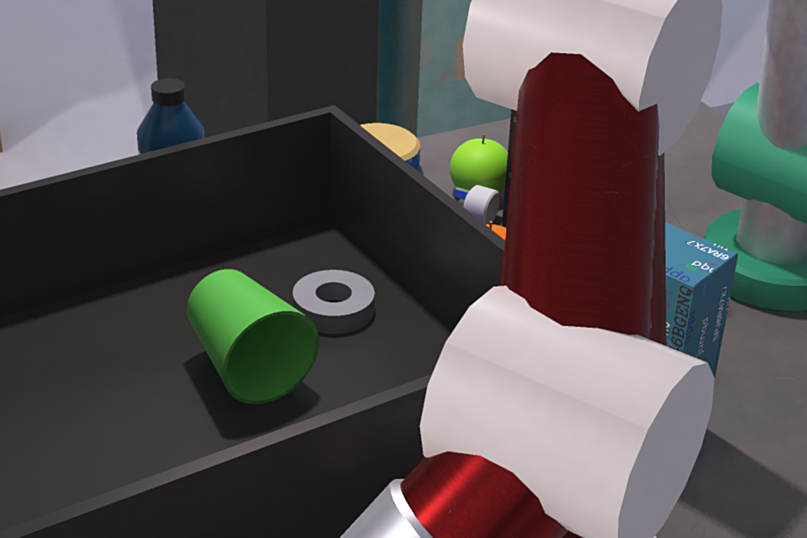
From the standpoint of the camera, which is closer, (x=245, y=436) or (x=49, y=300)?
(x=245, y=436)

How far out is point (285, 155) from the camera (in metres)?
1.346

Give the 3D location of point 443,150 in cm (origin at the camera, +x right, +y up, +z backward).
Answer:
(4.2, 12.6, -154.9)

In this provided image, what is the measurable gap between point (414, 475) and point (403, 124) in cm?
224.0

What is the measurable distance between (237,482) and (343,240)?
0.464 m

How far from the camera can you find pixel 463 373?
0.599m

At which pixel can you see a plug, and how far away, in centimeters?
(480, 202), 140.1 centimeters

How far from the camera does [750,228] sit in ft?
4.331

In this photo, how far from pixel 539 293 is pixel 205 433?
1.901 feet

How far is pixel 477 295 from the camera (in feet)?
3.981

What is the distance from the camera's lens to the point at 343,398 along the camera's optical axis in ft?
3.887

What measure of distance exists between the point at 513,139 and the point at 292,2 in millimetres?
942

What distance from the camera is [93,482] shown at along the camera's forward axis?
42.94 inches

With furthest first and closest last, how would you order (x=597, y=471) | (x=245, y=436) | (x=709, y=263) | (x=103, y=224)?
(x=103, y=224), (x=245, y=436), (x=709, y=263), (x=597, y=471)

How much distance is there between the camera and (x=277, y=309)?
1.139 metres

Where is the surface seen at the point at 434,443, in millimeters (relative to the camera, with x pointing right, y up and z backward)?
(13, -73, -614)

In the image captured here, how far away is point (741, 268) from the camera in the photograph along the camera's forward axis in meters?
1.310

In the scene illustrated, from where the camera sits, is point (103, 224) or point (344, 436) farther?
point (103, 224)
